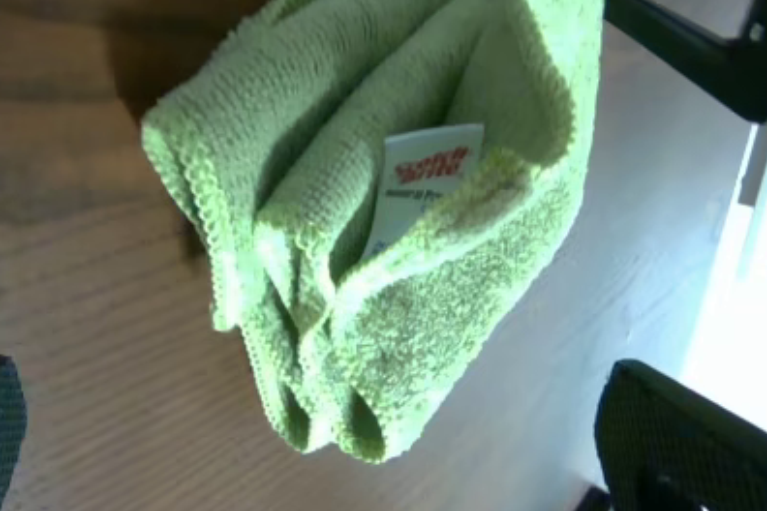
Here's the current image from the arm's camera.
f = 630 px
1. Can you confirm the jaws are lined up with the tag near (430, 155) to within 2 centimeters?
no
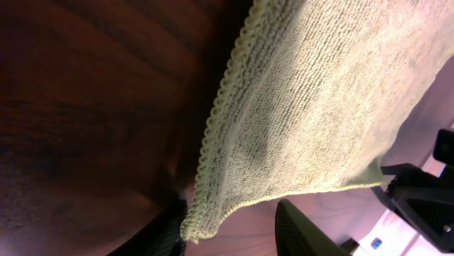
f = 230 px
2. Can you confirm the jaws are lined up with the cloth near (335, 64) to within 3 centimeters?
no
